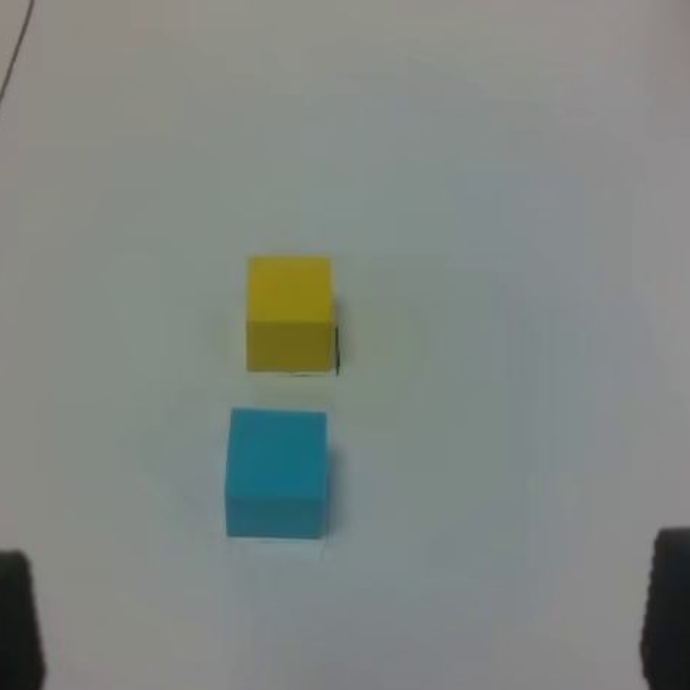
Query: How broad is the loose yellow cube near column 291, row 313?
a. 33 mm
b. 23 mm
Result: a.
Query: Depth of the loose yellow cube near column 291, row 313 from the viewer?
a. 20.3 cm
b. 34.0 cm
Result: b.
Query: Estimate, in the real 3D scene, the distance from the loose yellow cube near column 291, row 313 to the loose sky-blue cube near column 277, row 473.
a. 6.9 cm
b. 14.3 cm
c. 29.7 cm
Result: a.
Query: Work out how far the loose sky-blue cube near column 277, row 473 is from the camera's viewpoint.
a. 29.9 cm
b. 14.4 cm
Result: a.
